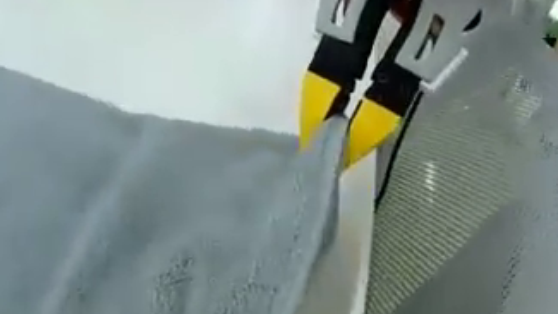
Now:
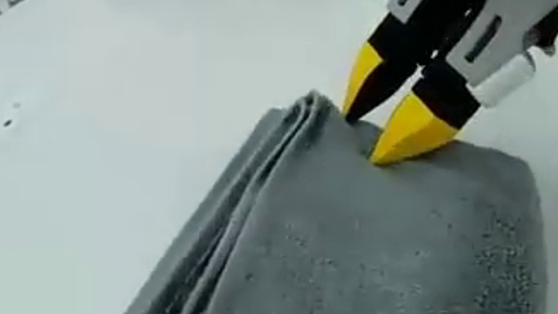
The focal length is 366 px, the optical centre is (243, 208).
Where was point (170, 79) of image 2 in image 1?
out of view
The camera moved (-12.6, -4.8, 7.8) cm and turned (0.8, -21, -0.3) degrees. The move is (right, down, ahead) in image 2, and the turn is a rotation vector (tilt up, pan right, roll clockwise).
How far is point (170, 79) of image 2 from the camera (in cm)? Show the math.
Match in image 1: out of view, so can't triangulate
Estimated depth: about 31.5 cm
